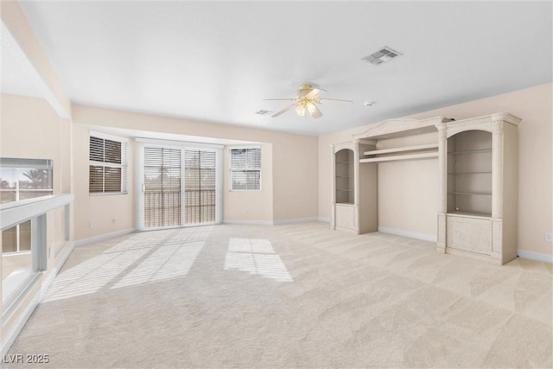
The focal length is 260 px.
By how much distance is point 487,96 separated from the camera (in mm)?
4199

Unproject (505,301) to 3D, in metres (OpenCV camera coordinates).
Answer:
(2.25, 1.15, 2.53)

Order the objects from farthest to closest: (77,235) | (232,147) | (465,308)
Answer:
(232,147)
(77,235)
(465,308)

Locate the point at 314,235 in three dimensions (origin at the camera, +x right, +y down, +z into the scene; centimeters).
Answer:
(84, 111, 561)

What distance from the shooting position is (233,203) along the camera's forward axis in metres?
7.26

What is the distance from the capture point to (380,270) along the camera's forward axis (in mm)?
3400

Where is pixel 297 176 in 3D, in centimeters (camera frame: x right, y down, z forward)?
(61, -22, 742)

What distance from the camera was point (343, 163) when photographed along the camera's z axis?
660 centimetres

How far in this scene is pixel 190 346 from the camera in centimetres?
185

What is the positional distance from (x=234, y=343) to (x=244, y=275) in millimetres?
1397

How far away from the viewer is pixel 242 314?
2301 millimetres

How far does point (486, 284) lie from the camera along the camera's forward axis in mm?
2936

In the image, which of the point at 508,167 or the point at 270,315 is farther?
the point at 508,167

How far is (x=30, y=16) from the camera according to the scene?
86.4 inches

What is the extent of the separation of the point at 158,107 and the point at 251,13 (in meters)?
3.35

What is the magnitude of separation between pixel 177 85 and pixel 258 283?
2980 millimetres

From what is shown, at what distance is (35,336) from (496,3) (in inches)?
175

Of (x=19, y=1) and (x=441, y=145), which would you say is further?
(x=441, y=145)

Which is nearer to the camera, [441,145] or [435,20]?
[435,20]

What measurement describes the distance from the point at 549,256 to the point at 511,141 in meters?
1.74

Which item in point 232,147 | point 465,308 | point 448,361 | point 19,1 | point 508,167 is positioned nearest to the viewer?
point 448,361

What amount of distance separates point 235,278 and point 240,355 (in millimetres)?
1435

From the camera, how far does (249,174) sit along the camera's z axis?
7316 millimetres
